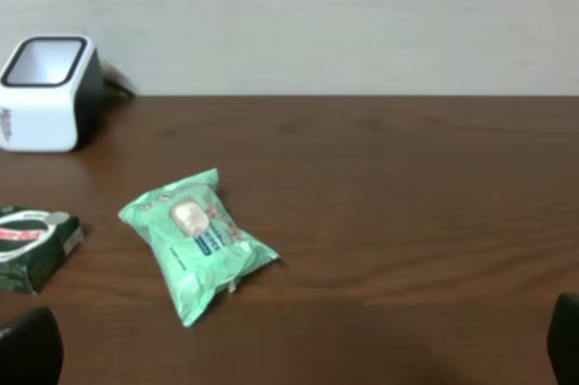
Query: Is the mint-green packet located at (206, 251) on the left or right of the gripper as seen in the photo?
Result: left
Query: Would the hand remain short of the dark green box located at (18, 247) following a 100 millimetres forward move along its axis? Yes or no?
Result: yes
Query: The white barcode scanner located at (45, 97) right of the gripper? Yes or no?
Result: no
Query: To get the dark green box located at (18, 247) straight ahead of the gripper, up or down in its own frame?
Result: down
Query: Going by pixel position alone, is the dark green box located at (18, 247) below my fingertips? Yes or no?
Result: no
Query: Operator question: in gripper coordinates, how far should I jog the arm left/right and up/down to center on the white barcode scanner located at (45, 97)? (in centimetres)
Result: 24.0 centimetres left, then 5.7 centimetres down
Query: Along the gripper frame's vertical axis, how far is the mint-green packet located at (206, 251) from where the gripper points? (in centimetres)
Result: 10.8 centimetres down
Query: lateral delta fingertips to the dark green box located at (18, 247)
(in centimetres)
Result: 18.8 centimetres left
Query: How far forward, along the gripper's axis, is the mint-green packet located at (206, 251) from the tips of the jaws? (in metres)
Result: 0.191 metres
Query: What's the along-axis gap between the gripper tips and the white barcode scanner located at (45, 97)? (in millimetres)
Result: 373 millimetres
